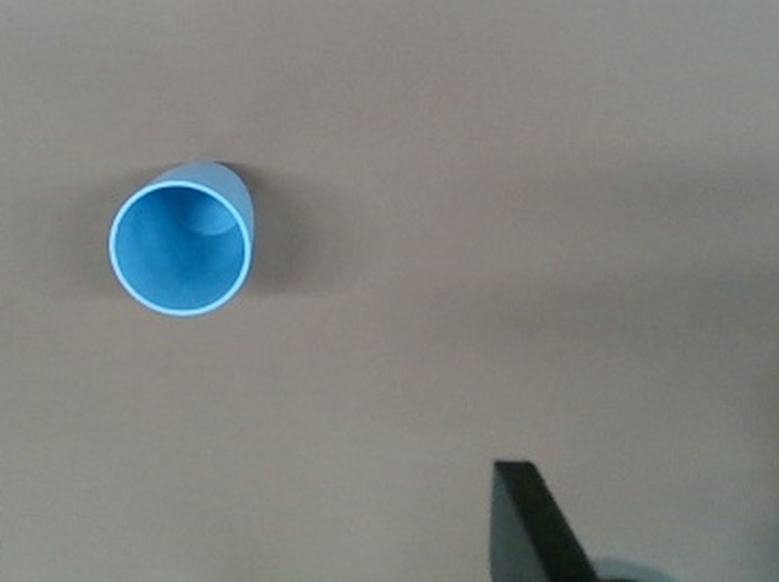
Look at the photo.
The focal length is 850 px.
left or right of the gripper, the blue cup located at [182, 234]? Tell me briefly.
Left, as far as I can tell.
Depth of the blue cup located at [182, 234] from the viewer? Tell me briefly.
Close to 550 mm.
